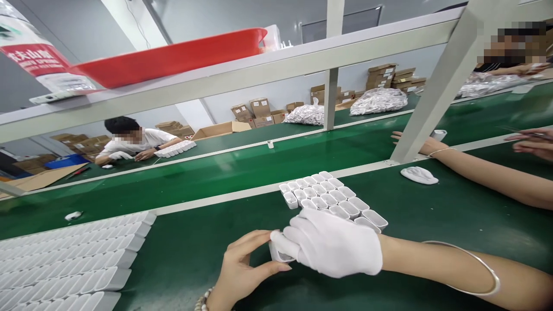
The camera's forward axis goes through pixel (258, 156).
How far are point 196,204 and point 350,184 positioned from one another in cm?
50.8

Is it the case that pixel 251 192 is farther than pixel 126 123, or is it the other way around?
pixel 126 123

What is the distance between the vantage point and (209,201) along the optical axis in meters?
0.473

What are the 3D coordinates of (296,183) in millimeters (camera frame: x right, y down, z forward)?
(118, 110, 429)

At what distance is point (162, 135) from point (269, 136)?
95.2 centimetres

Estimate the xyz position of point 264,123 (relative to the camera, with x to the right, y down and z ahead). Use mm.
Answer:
(126, -983, 3135)

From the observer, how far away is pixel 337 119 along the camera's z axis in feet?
3.061

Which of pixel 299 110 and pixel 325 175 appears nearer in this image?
pixel 325 175

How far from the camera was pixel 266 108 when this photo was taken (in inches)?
124.15

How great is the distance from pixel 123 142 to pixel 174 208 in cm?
107.4

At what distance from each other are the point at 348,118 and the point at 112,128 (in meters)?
1.613

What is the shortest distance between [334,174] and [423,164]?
298mm

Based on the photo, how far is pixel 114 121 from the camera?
922 millimetres

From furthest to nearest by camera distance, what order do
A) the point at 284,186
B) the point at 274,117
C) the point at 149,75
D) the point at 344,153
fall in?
the point at 274,117
the point at 344,153
the point at 284,186
the point at 149,75

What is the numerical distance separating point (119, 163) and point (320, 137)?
5.517ft

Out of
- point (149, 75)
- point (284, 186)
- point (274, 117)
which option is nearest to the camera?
point (149, 75)

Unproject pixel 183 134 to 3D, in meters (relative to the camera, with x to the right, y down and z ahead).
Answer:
(-2.265, -0.881, 4.108)

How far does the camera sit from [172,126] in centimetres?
393.8

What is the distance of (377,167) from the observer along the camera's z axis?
46.5 cm

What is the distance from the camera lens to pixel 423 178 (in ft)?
1.232

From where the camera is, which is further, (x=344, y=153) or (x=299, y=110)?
(x=299, y=110)

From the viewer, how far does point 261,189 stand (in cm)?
45.8

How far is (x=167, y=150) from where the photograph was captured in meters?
1.018
